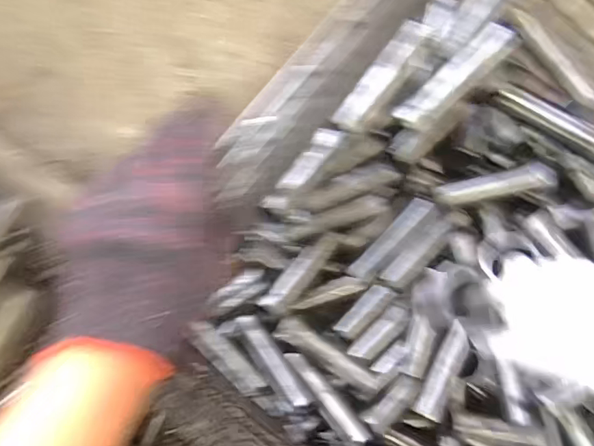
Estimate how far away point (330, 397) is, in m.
0.908
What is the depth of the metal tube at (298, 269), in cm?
94.3
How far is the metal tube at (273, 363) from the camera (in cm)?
92.9
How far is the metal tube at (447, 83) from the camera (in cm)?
79.3
